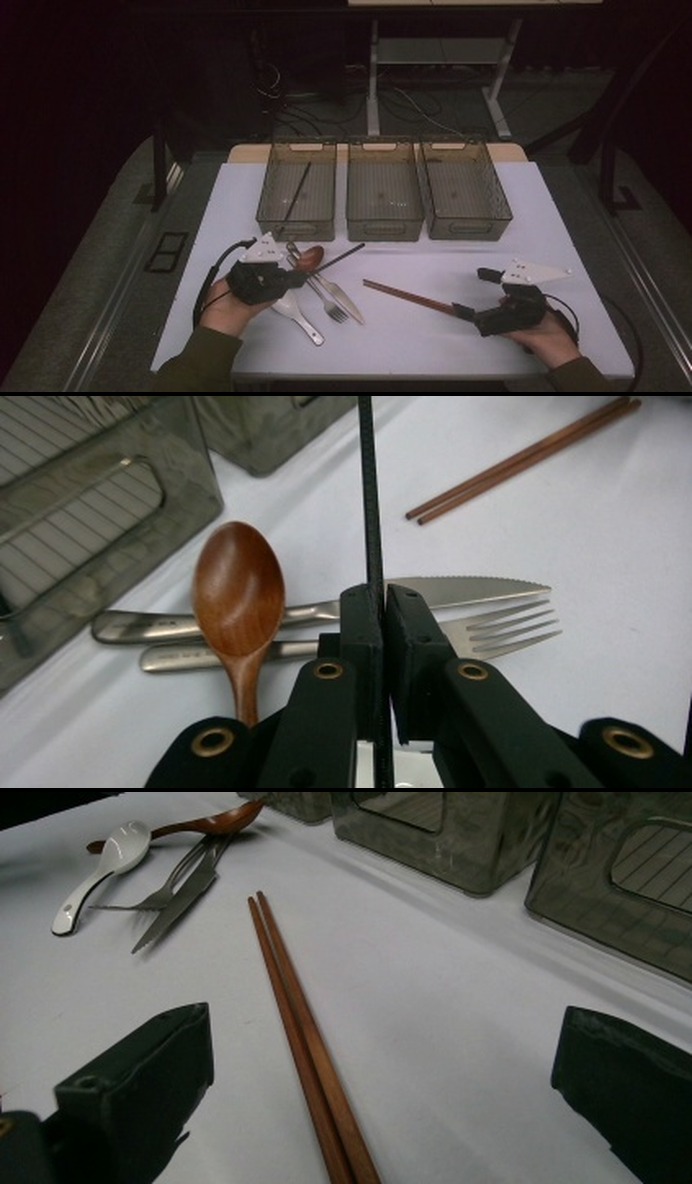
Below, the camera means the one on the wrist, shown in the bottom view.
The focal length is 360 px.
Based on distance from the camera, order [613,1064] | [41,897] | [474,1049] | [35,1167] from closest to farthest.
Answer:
[35,1167]
[613,1064]
[474,1049]
[41,897]

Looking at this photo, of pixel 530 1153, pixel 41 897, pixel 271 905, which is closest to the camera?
pixel 530 1153

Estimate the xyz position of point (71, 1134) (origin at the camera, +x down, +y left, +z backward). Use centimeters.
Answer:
(2.2, 4.1, -5.3)

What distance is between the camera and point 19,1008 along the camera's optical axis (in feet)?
0.68

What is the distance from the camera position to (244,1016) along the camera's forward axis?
178 mm

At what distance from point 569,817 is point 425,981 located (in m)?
0.10

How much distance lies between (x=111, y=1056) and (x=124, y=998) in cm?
16.2

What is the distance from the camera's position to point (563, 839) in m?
0.17

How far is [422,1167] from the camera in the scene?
0.399ft

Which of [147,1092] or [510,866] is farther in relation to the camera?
[510,866]

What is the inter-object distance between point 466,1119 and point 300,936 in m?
0.14

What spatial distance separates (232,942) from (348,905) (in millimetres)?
77

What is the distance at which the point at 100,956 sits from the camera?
0.752 feet

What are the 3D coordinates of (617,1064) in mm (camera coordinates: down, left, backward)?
(15, -55, -71)

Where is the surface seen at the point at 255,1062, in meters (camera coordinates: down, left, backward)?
(0.033, 0.041, -0.159)

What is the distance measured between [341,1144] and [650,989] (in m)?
0.15

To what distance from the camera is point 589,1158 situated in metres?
0.12

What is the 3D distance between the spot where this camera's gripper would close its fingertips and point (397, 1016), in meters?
0.06

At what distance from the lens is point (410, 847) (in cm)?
23.5

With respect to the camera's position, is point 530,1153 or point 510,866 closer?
point 530,1153

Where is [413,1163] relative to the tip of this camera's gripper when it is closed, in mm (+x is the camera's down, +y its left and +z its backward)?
(54, -15, -10)

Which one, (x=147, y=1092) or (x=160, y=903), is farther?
(x=160, y=903)

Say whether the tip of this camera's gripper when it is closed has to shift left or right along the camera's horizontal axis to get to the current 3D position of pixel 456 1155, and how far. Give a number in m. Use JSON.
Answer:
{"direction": "right", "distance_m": 0.029}

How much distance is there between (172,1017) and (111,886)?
11.14 inches

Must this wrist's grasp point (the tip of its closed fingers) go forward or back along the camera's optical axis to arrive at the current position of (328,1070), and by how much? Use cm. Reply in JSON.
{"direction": "forward", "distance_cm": 3.6}

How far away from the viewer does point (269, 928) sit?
0.728 ft

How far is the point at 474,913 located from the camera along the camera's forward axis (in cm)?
20.8
